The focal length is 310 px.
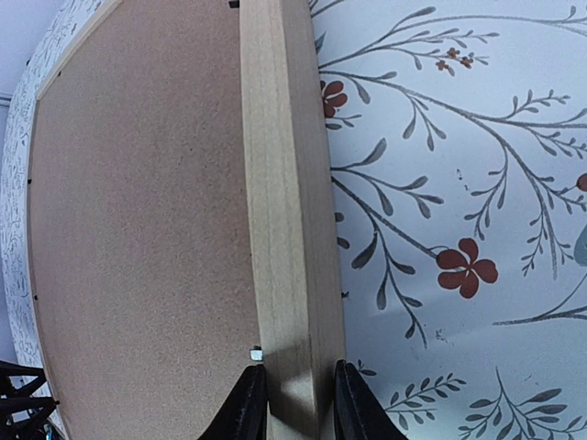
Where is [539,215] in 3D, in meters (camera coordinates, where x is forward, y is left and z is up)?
(0.074, -0.073, 0.001)

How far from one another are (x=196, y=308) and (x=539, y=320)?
0.13 metres

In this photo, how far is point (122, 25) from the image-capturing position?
18.2 cm

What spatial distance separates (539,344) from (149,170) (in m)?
0.18

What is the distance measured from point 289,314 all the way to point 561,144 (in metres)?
0.10

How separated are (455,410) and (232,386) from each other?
0.293ft

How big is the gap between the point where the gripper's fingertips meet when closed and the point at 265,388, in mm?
15

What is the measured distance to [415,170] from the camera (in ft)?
0.31

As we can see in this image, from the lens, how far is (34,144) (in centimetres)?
27.4

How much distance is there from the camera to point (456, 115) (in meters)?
0.09

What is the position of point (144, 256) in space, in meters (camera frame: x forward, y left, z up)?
(0.148, 0.078, -0.019)

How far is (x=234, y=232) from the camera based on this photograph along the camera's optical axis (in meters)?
0.12

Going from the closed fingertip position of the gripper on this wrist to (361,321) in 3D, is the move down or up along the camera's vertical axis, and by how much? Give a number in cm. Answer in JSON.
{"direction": "up", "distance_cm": 1.7}

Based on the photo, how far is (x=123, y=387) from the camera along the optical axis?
0.537 ft

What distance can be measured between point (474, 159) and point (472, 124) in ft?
0.04

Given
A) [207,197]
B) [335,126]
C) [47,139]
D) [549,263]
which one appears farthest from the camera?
[47,139]

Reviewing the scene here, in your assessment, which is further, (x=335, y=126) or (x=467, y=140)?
(x=335, y=126)

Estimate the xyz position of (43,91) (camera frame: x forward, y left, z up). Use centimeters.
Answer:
(27.0, 30.3, 15.3)

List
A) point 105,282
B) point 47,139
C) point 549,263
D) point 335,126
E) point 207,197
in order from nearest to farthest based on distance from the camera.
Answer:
1. point 549,263
2. point 335,126
3. point 207,197
4. point 105,282
5. point 47,139

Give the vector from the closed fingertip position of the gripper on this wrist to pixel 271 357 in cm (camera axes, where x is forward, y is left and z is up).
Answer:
(-0.8, 0.8, 1.2)

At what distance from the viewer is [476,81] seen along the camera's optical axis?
3.25 inches

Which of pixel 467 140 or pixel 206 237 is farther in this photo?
pixel 206 237

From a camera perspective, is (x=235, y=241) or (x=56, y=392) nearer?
(x=235, y=241)

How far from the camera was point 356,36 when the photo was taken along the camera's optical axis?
0.10 metres

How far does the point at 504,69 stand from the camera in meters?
0.08

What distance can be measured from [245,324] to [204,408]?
0.185 ft

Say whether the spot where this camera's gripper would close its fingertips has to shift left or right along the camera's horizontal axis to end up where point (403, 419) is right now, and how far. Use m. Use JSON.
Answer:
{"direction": "right", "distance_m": 0.038}
